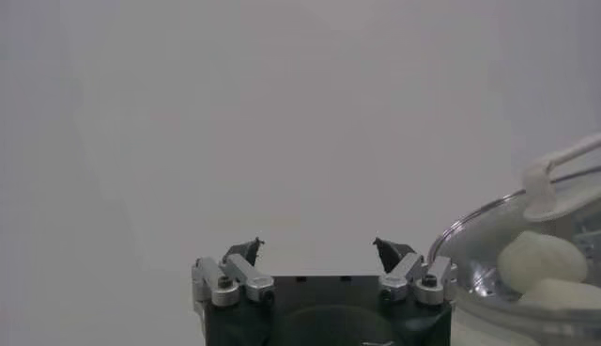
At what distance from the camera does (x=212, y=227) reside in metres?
0.52

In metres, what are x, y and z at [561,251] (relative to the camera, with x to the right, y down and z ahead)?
(0.256, 0.076, 0.302)

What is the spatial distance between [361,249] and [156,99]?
433mm

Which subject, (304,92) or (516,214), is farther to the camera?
(304,92)

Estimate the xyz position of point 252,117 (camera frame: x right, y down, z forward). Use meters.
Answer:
(-0.085, -0.096, 0.528)

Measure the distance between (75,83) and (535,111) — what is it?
2.746 ft

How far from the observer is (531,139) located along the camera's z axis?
0.60 m

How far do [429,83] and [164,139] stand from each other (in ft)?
1.58

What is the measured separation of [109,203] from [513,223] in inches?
22.94

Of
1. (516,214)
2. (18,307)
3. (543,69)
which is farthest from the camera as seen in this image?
(543,69)

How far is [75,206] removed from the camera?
49.5 cm

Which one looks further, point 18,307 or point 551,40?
point 551,40

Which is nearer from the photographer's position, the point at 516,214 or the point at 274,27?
the point at 516,214

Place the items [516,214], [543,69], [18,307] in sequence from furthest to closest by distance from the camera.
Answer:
[543,69], [18,307], [516,214]

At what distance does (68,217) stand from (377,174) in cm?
52.2

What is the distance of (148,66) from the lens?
507mm

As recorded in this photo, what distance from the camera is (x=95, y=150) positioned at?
499 mm

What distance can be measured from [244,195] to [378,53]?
13.72 inches

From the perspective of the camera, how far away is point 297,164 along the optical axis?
21.11 inches

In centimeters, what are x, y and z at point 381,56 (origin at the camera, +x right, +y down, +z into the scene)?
(14.4, -21.2, 55.8)

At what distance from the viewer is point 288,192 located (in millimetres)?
535

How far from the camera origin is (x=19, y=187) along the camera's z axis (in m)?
0.48

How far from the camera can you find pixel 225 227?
523 millimetres
